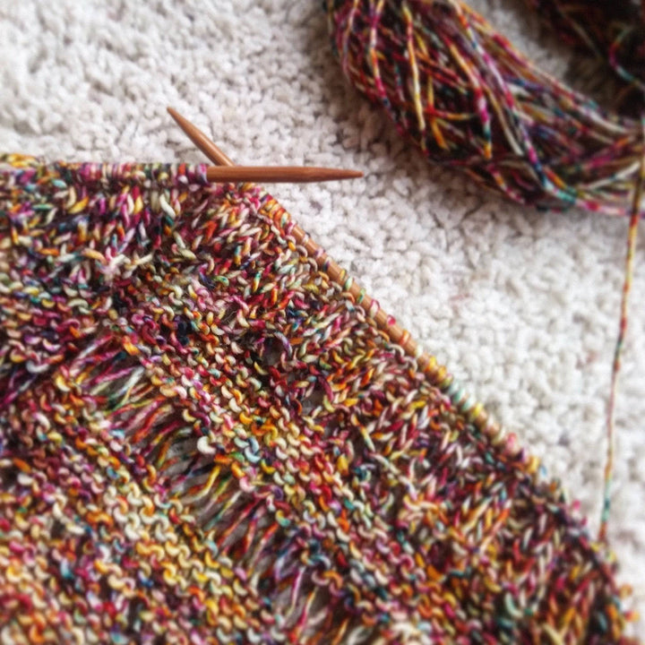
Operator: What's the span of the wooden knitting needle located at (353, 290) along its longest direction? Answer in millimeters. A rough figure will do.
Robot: Approximately 125 mm.
